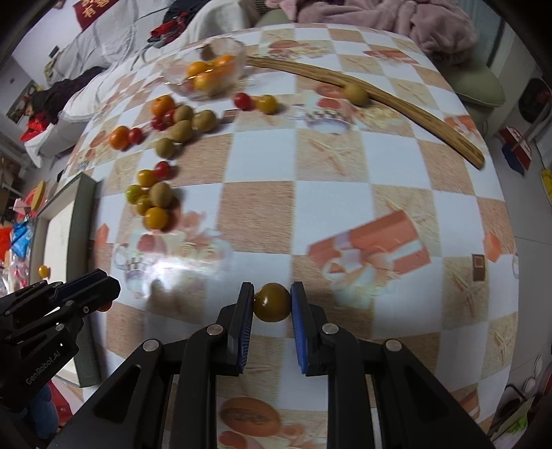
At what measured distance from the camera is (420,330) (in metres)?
0.124

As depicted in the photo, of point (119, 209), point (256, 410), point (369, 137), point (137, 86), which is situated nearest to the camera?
point (256, 410)

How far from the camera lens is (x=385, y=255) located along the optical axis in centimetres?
14.7

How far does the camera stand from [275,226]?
0.169 meters

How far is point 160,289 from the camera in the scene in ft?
0.561

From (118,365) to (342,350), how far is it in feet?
0.784

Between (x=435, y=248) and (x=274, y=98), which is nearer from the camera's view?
(x=435, y=248)

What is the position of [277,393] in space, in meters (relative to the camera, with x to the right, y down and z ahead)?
(0.005, 0.121, 0.131)

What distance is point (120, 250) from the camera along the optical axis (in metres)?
0.192

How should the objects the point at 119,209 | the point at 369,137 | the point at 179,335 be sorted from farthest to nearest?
the point at 119,209
the point at 369,137
the point at 179,335

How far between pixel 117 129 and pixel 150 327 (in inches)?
10.67

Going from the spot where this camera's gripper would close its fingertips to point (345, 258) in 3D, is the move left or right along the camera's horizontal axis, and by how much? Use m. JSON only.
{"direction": "right", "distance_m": 0.055}

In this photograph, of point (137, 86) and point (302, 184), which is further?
point (137, 86)

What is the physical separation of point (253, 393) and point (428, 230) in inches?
7.77

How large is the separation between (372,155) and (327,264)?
0.365 feet

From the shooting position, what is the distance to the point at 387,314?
13.5cm

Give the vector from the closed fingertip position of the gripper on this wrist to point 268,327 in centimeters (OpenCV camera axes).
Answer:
(-0.3, 3.2, 1.9)

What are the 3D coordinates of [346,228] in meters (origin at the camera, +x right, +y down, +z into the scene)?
(0.059, -0.006, 0.159)

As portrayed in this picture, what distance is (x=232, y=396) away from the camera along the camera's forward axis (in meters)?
0.135

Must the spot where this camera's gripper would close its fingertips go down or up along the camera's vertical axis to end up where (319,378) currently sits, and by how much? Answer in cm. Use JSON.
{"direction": "down", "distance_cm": 7.0}

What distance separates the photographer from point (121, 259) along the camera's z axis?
188 millimetres

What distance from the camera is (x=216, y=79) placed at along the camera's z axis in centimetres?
20.1

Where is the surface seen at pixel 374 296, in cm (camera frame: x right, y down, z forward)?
(7.7, 4.5, 14.1)

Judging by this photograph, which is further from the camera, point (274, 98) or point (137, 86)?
point (137, 86)

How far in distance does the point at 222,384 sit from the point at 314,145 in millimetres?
226

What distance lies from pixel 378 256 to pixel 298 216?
0.232ft

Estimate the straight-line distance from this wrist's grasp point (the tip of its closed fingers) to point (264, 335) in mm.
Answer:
42
